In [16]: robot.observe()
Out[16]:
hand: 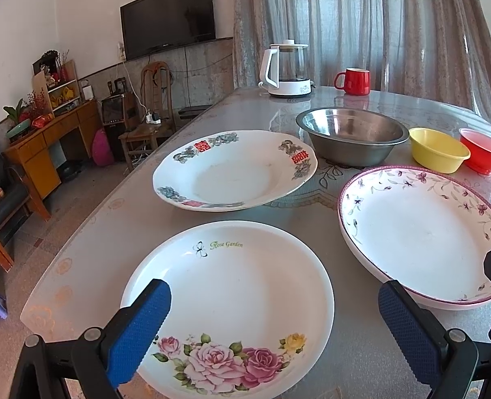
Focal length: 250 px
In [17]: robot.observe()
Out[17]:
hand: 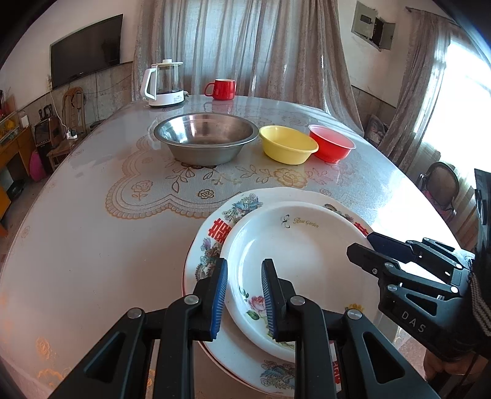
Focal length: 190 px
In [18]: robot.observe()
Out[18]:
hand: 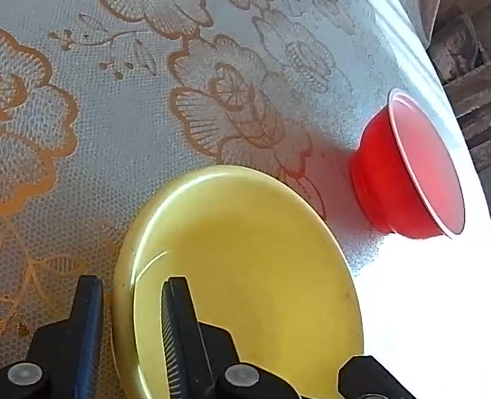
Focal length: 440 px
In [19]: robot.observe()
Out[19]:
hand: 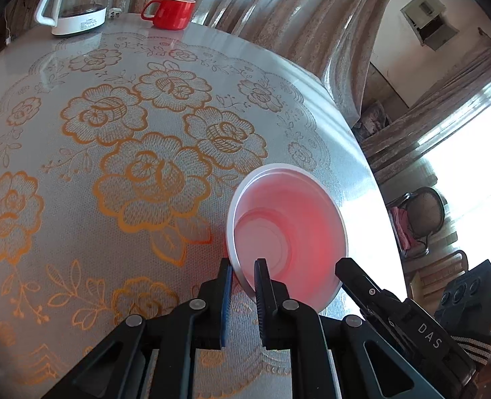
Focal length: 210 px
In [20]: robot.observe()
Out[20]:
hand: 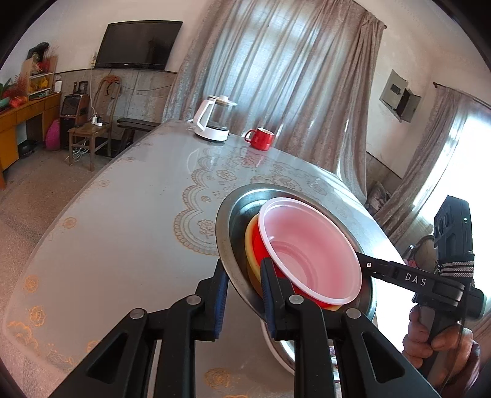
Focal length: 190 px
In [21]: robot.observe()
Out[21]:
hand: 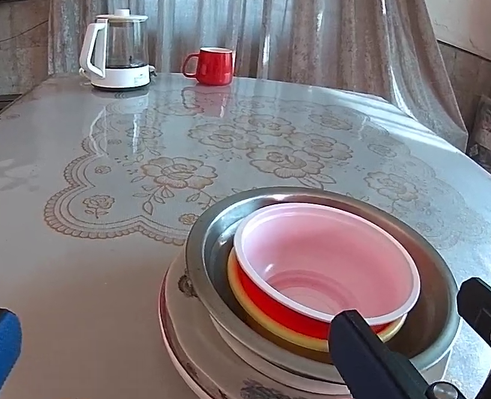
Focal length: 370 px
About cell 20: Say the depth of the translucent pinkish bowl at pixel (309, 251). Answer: ~0.194 meters
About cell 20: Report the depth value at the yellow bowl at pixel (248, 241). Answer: ~0.135 meters
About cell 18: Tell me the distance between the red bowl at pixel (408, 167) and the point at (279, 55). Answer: ~0.128 meters
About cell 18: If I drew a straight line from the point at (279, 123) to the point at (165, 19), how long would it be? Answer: ~0.094 meters
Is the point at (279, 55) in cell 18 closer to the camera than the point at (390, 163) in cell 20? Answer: yes
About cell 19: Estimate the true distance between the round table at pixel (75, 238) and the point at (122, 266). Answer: ~0.046 meters
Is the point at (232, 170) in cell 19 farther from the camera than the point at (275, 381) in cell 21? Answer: yes
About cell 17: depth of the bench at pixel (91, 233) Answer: ~0.172 meters
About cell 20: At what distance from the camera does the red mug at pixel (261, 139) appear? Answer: ~0.767 meters
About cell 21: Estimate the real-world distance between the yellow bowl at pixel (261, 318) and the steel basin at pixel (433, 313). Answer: ~0.110 meters
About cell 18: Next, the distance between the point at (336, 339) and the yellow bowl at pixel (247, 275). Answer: ~0.049 meters
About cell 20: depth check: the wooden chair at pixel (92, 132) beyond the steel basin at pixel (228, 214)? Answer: yes
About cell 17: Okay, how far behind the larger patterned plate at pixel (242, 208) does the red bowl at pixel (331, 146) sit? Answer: ~0.148 meters
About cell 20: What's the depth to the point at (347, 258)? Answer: ~0.169 meters
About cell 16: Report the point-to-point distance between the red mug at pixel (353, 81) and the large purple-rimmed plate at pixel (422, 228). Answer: ~0.647 meters
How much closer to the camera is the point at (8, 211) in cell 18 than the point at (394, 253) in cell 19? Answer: 0.210 meters
